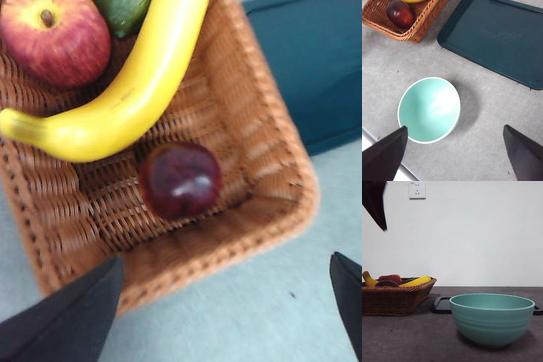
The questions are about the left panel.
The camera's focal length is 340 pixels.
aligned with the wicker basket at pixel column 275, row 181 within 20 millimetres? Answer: No
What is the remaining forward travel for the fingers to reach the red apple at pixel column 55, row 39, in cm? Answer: Roughly 13.9 centimetres
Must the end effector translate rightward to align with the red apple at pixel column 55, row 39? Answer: No
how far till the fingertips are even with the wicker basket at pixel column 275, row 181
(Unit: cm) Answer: Roughly 14.8 centimetres
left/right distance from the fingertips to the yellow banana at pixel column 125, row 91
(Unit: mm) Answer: 76 millimetres left
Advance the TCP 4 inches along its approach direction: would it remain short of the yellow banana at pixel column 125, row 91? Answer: Yes
